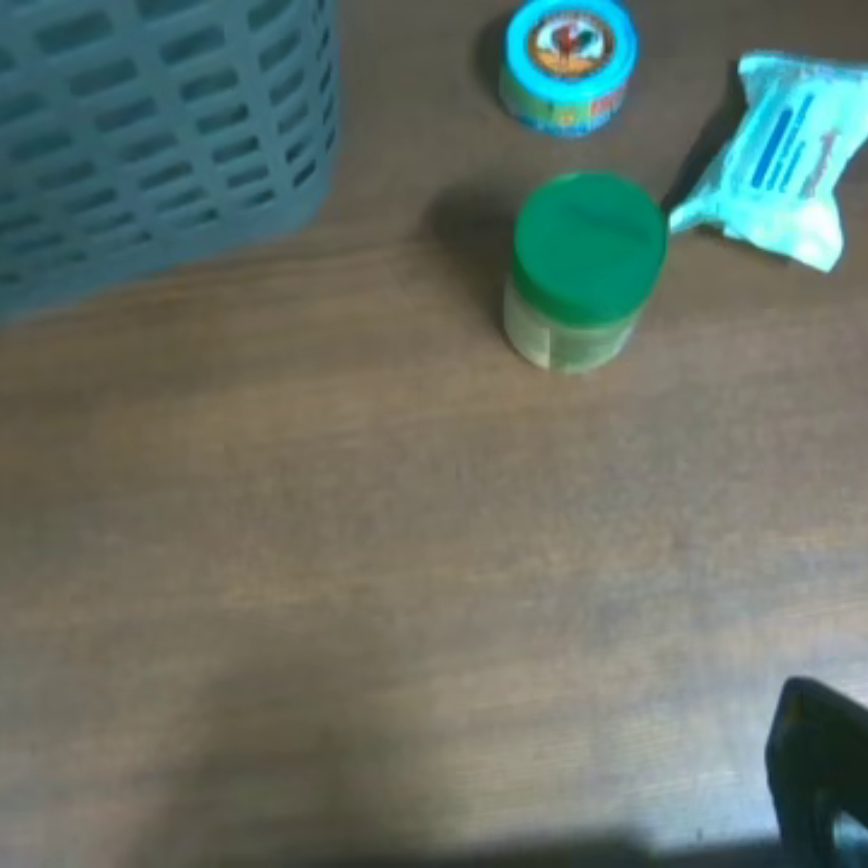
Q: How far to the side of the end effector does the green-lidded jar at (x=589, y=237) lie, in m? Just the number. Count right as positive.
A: 0.093
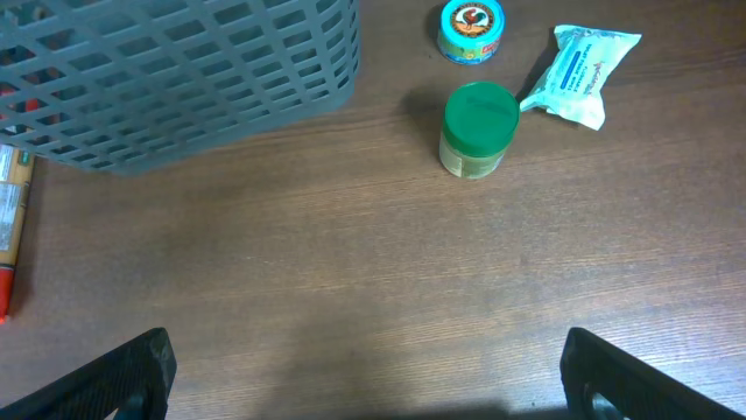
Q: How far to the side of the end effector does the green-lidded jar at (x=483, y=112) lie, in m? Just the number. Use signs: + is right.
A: 0.100
